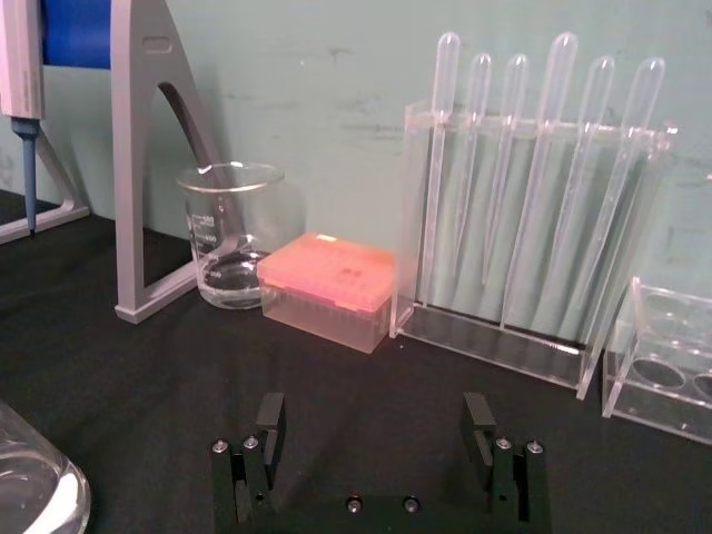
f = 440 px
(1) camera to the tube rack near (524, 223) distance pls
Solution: 34.4 cm
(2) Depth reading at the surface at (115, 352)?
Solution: 35.0 cm
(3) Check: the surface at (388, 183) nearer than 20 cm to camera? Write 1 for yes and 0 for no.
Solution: 0
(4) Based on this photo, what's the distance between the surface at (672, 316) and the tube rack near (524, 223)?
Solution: 12.5 cm
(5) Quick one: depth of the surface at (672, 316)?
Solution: 31.8 cm
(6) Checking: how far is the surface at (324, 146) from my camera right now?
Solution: 40.9 cm
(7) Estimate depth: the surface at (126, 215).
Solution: 36.1 cm
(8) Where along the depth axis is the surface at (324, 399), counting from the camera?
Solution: 31.0 cm
